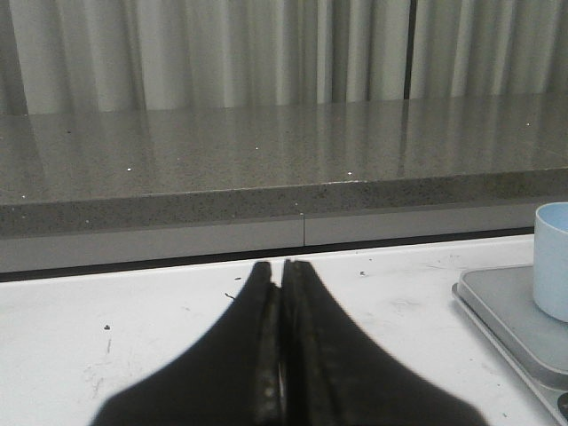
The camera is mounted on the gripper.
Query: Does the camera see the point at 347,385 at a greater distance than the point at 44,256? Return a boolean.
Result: false
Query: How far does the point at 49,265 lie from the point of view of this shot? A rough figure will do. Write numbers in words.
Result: fifty-three centimetres
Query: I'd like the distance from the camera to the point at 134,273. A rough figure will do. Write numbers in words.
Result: fifty-three centimetres
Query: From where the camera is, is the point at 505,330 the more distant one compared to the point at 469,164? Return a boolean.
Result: false
